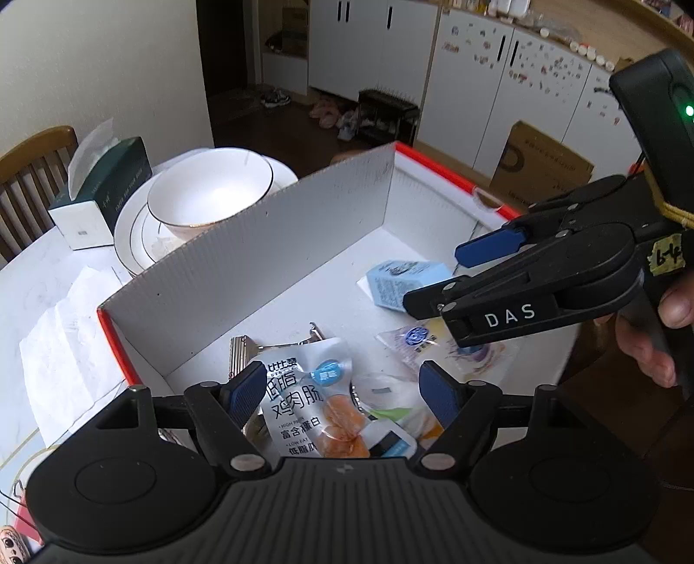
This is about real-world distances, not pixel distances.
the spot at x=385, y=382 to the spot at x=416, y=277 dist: 8 cm.
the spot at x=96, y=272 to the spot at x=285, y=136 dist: 197 cm.
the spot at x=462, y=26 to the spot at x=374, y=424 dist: 185 cm.
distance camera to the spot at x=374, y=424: 18 cm.
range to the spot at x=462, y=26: 118 cm.
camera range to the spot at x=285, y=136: 199 cm.
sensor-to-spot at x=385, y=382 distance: 24 cm.
